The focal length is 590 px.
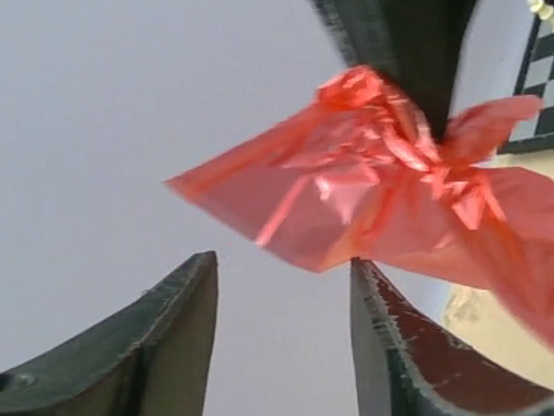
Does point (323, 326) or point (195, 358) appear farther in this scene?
point (323, 326)

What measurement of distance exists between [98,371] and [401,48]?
0.089 meters

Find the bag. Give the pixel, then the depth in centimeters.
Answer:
(395,200), 14.6 centimeters

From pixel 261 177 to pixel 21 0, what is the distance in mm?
501

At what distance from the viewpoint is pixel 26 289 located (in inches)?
22.08

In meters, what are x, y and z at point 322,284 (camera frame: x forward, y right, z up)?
(0.670, 0.052, -0.086)

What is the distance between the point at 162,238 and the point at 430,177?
19.42 inches

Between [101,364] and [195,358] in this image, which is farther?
[195,358]

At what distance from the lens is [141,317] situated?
0.340ft

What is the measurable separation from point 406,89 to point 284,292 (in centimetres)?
53.8

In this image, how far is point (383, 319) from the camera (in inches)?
4.08

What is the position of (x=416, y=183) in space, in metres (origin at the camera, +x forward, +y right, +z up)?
(0.143, 0.035, 0.006)

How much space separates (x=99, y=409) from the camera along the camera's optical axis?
0.230 feet

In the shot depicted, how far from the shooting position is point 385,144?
0.138 meters

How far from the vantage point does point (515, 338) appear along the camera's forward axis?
572 mm

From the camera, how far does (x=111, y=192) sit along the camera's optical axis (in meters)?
0.585

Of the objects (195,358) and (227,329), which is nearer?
(195,358)

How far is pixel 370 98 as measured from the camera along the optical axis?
0.135 meters
